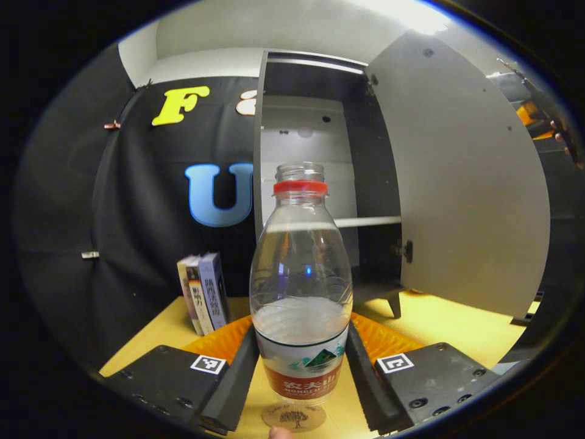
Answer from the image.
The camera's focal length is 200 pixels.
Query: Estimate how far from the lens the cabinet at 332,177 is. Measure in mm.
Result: 703
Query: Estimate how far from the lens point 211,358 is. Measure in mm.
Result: 67
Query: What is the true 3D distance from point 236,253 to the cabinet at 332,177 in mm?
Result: 512
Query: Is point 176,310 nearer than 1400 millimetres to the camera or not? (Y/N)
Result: Y.
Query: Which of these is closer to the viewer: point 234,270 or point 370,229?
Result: point 370,229
